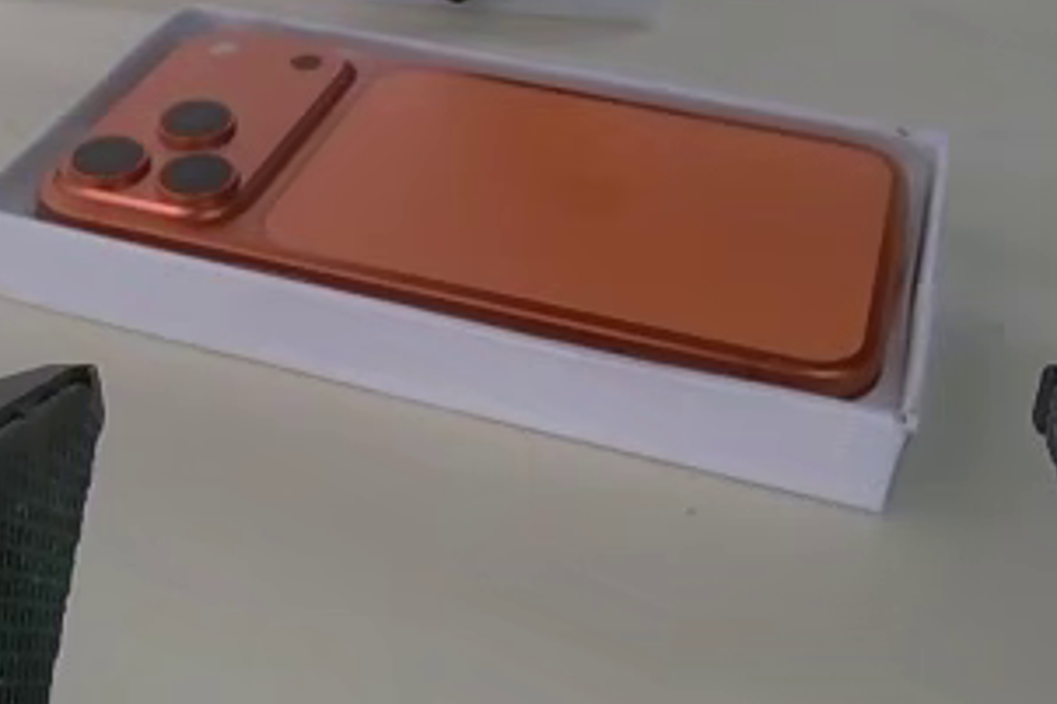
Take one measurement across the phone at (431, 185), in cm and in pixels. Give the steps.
Physical span ≈ 15.8 cm
Edge pixels: (98, 119), (901, 280)
Span in the image = √((901 - 98)² + (280 - 119)²) = 819 px
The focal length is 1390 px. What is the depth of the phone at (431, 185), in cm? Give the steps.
Distance from the camera = focal length · physical span / span in the image = 1390 · 15.8 / 819 = 26.8 cm
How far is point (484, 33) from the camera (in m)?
0.357
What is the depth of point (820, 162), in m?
0.272
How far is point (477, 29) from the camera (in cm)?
35.9
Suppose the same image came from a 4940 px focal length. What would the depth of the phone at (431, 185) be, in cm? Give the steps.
Distance from the camera = focal length · physical span / span in the image = 4940 · 15.8 / 819 = 95.3 cm
